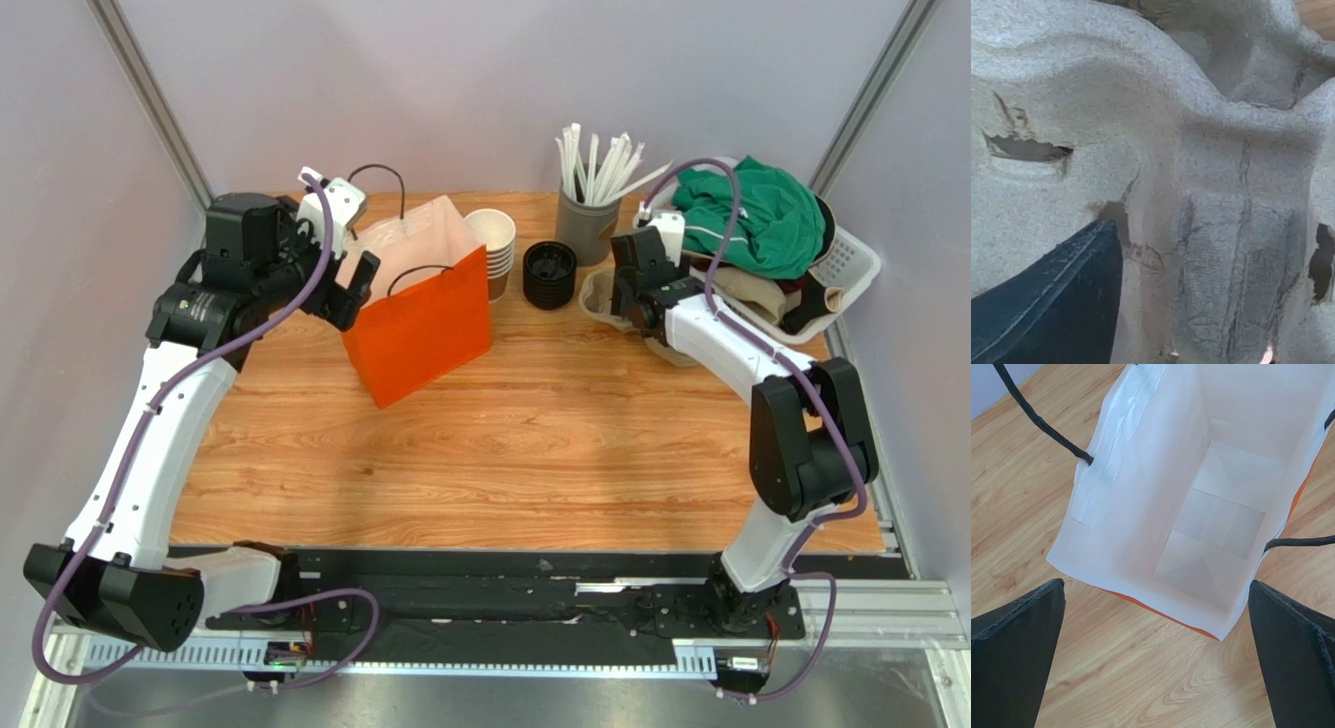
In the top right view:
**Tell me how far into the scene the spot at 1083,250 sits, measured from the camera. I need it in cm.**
The spot at 1083,250 sits 12.9 cm from the camera.

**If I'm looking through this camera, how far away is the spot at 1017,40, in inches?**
From where the picture was taken, the spot at 1017,40 is about 5.3 in away.

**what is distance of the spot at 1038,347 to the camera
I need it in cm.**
From the lens, the spot at 1038,347 is about 9.6 cm away.

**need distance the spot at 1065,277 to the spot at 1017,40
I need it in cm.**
The estimated distance from the spot at 1017,40 to the spot at 1065,277 is 4.8 cm.

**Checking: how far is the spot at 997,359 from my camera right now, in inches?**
The spot at 997,359 is at a depth of 3.2 in.

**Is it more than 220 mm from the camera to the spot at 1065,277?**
no

